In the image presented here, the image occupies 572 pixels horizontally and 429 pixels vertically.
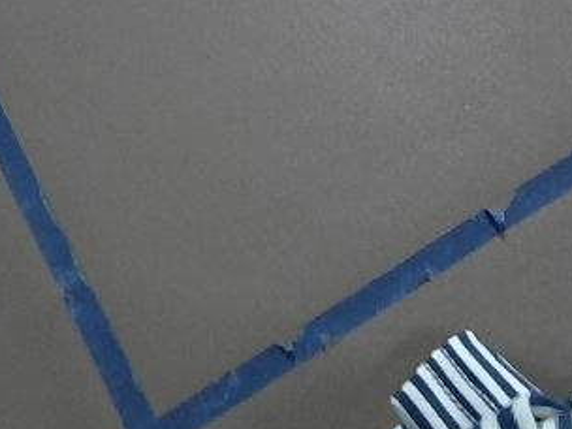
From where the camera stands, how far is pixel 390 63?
29.7 cm

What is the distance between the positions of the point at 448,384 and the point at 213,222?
9.4 centimetres

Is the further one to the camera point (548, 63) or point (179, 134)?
point (179, 134)

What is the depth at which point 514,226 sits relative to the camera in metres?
0.27

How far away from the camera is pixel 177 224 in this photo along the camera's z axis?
0.964 feet

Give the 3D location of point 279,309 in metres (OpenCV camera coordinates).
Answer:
(-0.002, 0.030, 0.277)

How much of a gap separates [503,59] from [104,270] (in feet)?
0.50

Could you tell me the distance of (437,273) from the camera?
0.27 m

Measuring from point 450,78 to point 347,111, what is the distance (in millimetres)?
37

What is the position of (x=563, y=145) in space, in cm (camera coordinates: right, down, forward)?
(8.9, -2.2, 27.5)

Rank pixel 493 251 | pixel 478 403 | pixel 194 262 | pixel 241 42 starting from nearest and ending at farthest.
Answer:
pixel 478 403 < pixel 493 251 < pixel 194 262 < pixel 241 42

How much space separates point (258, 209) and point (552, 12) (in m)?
0.12

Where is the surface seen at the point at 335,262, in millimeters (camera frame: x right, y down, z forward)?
(16, 15, 278)

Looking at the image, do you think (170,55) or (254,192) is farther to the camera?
(170,55)

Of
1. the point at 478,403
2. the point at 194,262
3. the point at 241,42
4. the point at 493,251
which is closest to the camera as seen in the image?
the point at 478,403

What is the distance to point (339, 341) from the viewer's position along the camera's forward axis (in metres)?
0.27

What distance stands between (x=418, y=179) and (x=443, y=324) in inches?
1.88

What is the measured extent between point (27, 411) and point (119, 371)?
0.03m

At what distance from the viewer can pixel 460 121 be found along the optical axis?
0.934 ft

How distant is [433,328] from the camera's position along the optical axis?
0.26 metres

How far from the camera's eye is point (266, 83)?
305mm

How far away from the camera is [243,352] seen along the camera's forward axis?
27.5cm

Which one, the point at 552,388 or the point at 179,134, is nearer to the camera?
the point at 552,388
